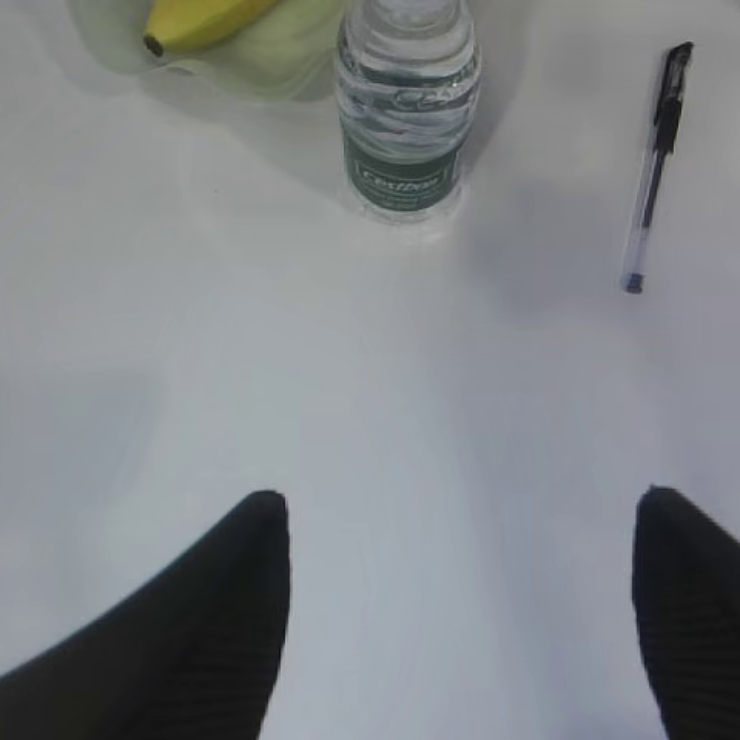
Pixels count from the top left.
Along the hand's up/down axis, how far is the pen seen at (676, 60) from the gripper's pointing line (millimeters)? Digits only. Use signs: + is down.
-68
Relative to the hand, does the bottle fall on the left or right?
left
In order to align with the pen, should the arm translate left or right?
right
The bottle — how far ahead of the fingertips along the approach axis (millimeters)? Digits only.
188
